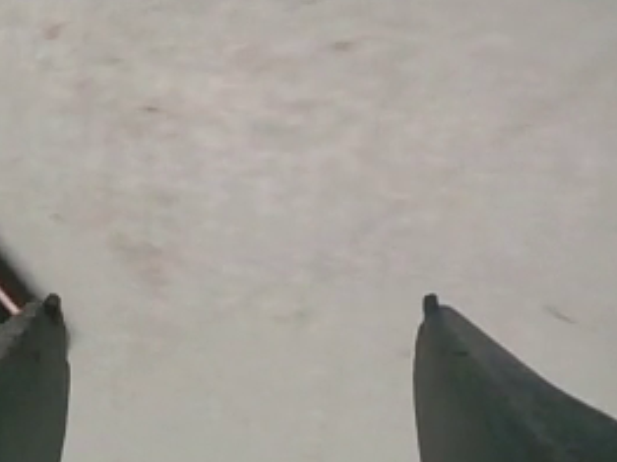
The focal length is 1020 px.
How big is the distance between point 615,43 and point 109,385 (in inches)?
5.93

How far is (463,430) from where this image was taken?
0.385 feet

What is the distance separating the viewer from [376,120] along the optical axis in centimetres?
20.7

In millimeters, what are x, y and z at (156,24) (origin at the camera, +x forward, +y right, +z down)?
(203, -31, -42)

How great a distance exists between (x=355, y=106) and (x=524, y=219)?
4.3 centimetres

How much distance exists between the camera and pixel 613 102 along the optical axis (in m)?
0.196

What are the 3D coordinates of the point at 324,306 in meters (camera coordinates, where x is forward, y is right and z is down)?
(0.235, 0.003, 0.017)

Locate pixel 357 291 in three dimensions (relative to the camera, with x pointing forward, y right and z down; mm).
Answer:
(231, 11, 14)

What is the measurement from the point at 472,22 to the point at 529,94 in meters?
0.018

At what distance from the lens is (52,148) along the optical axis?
0.224 meters

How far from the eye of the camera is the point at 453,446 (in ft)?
0.397

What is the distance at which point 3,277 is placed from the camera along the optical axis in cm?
24.6

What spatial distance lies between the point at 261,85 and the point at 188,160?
1.00 inches

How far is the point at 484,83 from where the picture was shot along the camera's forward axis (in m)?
0.198

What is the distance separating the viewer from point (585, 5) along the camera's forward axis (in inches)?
7.34

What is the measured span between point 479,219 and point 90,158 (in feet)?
0.282

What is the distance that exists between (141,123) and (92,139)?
0.013 metres

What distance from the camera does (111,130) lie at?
0.219m
